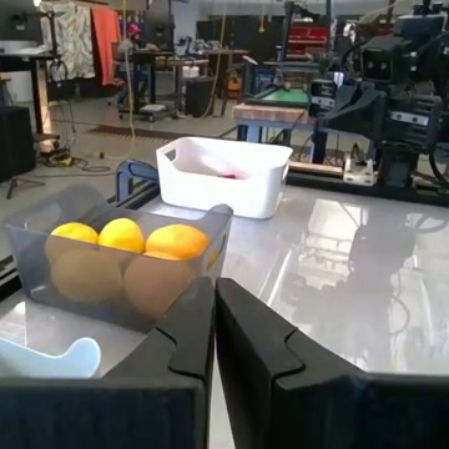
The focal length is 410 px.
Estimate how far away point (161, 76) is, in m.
5.346
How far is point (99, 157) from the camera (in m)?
3.989
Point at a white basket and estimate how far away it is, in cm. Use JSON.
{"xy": [197, 160], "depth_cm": 72.2}
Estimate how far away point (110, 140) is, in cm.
464.5
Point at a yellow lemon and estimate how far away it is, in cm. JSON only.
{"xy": [120, 236], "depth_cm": 41.9}
